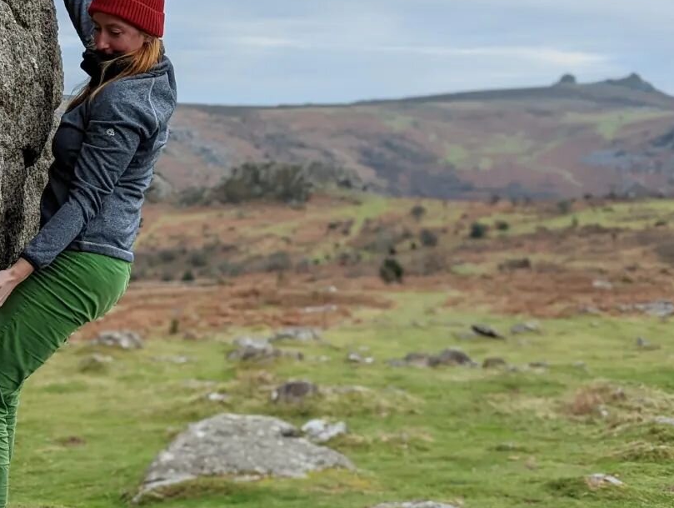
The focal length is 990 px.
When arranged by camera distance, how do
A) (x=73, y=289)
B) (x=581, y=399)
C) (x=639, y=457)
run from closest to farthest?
(x=73, y=289), (x=639, y=457), (x=581, y=399)

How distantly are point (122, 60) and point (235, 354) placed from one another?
2088 centimetres

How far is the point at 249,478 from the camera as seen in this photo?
14437 millimetres

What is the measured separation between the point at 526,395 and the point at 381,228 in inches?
2121

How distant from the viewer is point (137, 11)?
6309mm

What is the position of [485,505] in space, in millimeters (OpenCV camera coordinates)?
(1827, 3111, 12557)

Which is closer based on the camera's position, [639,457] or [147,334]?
[639,457]

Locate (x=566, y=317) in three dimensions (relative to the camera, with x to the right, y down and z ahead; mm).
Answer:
(7697, 2110, 33945)

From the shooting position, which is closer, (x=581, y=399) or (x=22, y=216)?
(x=22, y=216)

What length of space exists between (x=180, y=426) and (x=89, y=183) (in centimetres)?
1321

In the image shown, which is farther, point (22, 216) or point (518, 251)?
point (518, 251)

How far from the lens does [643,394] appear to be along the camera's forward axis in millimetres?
17815

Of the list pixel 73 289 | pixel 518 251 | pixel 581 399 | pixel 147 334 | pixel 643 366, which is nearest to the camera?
pixel 73 289

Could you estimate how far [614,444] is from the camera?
49.5 ft

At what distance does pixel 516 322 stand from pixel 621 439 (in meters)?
18.9

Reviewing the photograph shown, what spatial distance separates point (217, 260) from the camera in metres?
67.6

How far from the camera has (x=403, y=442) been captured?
669 inches

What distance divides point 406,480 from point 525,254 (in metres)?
43.2

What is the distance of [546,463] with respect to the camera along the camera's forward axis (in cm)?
1492

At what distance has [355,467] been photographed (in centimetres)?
1545

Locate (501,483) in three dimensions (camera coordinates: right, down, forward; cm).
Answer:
(222, 309, 1372)

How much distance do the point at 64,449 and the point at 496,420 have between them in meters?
7.86

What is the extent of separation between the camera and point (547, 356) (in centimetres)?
2609
